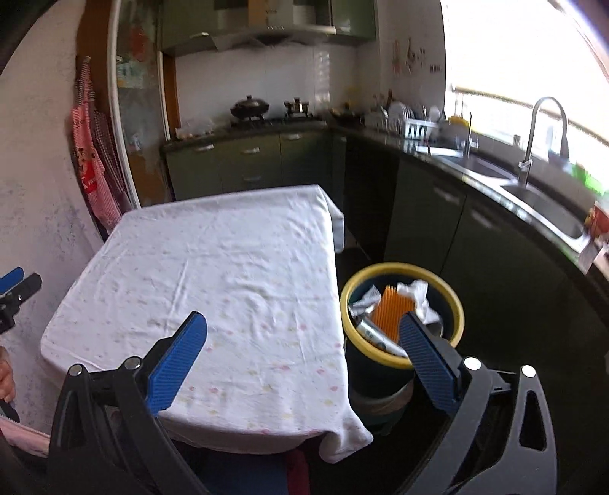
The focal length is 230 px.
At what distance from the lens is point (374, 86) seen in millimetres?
1526

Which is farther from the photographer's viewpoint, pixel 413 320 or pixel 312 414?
pixel 312 414

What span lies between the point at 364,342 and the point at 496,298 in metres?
0.499

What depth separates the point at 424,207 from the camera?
79.0cm

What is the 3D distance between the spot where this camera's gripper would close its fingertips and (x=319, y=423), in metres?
0.153

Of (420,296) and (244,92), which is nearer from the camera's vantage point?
(420,296)

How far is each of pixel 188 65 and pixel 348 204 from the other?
185.6cm

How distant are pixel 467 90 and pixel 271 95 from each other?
156.4 centimetres

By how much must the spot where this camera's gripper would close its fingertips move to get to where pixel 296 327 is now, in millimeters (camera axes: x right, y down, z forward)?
(-9, 65, 164)

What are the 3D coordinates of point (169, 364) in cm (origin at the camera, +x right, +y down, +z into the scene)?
(-5.0, 4.4, 7.1)

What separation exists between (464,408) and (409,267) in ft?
1.432

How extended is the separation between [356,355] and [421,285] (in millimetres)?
164

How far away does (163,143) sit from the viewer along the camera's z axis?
1401mm

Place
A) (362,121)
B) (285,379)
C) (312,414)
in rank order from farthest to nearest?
(362,121) > (285,379) > (312,414)

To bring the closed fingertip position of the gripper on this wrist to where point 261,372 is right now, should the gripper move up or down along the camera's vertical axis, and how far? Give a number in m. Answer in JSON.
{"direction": "down", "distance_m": 0.105}

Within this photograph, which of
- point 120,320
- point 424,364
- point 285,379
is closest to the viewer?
point 424,364

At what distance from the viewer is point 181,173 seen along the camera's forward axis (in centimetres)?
150.4

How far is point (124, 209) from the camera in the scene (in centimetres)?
101.7

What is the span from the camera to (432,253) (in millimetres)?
780

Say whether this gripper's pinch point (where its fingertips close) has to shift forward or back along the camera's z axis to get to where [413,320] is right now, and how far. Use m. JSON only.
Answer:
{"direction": "back", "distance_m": 0.034}

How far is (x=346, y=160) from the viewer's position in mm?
1417

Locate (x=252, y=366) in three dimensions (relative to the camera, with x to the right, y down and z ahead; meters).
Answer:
(-0.059, 0.137, 0.247)

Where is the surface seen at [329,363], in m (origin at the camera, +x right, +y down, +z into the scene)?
(0.031, 0.133, 0.250)

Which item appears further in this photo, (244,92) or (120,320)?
(244,92)

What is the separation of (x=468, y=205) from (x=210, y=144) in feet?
5.143

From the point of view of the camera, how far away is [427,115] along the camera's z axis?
112.2 centimetres

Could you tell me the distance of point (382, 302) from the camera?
1.279 feet
